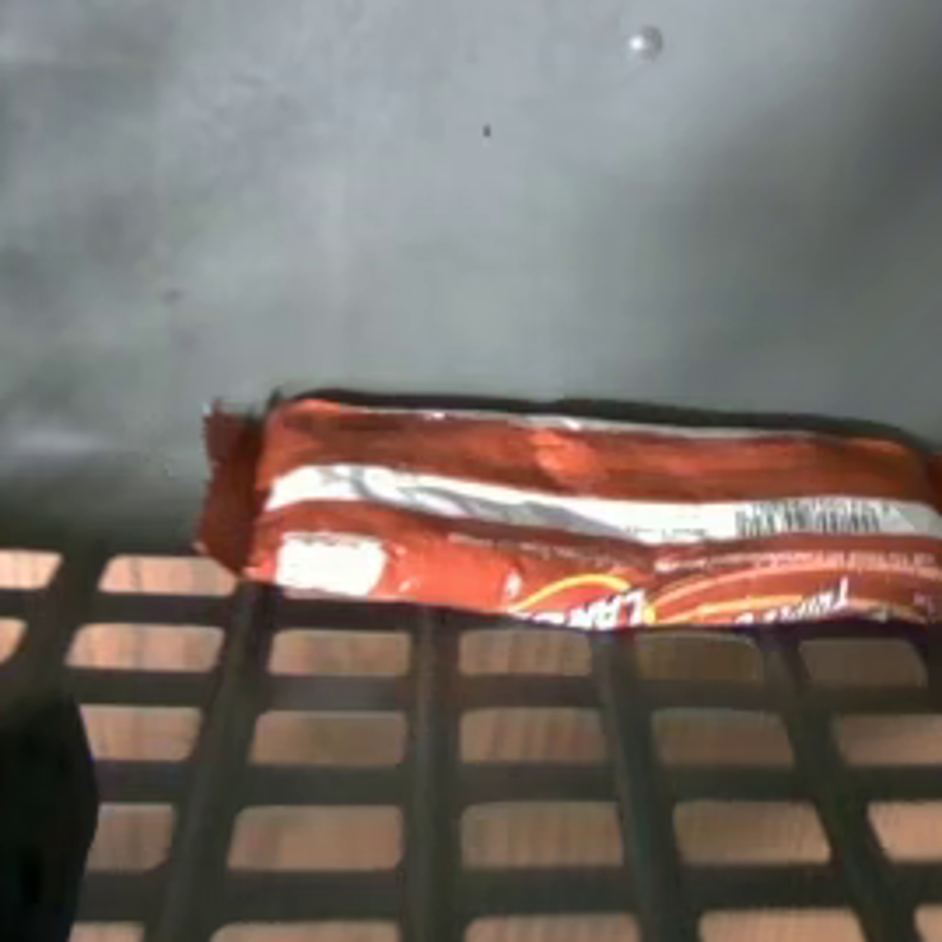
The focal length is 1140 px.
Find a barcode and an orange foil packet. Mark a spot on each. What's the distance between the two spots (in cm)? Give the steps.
Barcode: pixel (779, 516), depth ≈ 24.7 cm
Orange foil packet: pixel (555, 516), depth ≈ 24.0 cm
Difference across the image ≈ 4.8 cm
Depth difference = 24.7 − 24.0 = 0.7 cm
Straight-line distance = √(difference across the image² + depth difference²) = √(4.8² + 0.7²) = 4.9 cm
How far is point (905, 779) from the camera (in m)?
0.217
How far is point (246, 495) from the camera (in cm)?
24.1
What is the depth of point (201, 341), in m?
0.248
